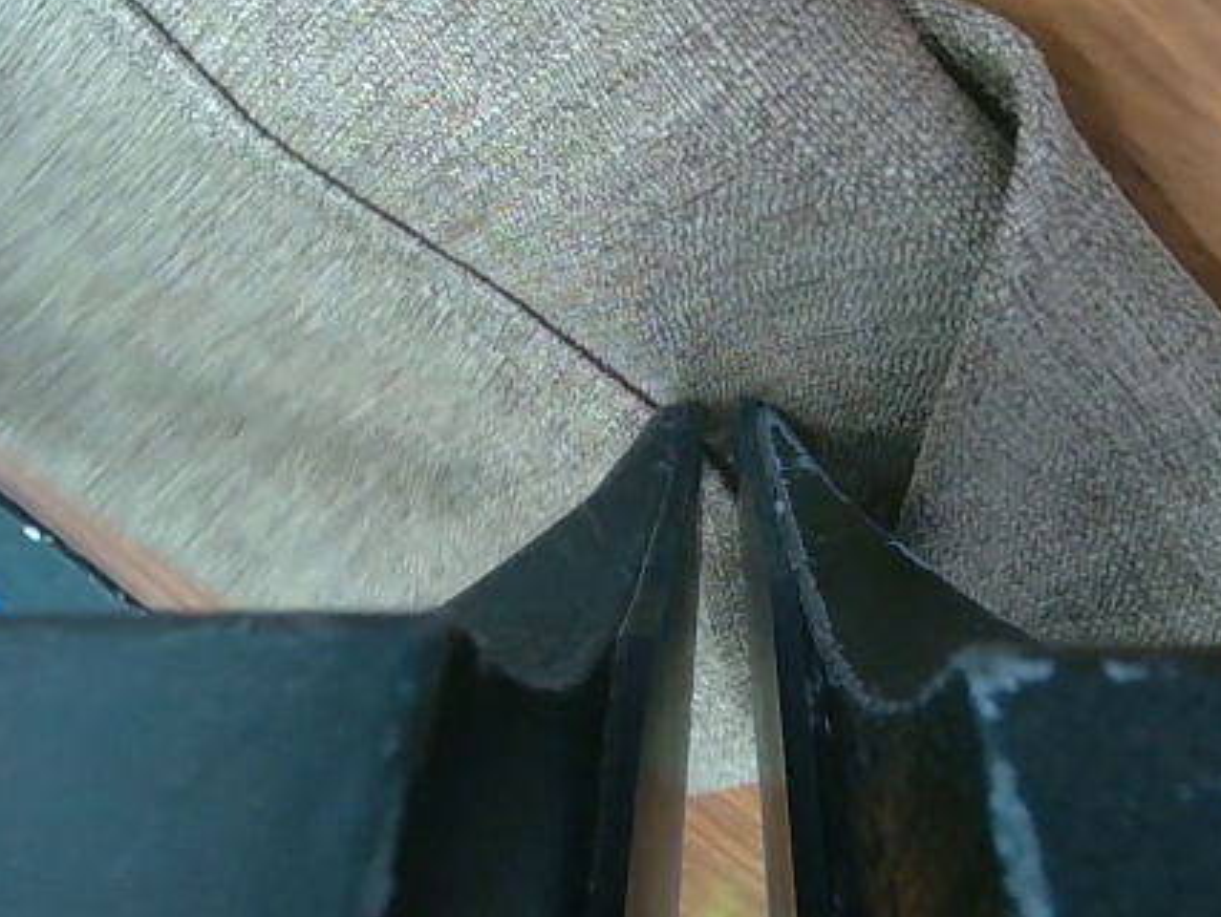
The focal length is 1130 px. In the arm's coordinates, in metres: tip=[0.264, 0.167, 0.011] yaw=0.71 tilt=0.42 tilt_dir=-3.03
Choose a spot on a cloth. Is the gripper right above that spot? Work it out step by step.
Cloth: pixel (402, 116)
Spot straight below the gripper: (717, 428)
Gap right in the image: about -0.036 m
Gap up in the image: about 0.043 m
Image right, in the arm's axes = (cos(yaw), sin(yaw)) = (cos(0.71), sin(0.71)) = (0.758, 0.652)
Image up, in the arm's axes = (-sin(yaw), cos(yaw)) = (-0.652, 0.758)
Move = gap right * image right + gap up * image up = -0.036 * (0.758, 0.652) + 0.043 * (-0.652, 0.758) = (-0.055, 0.009) m
Target = tip + move = (0.264, 0.167) + (-0.055, 0.009) = (0.209, 0.176) m
Length of the move = sqrt((-0.055)^2 + 0.009^2) = 0.056 m
Lined up (within 0.02 m)? 0.056 >= 0.02, so no
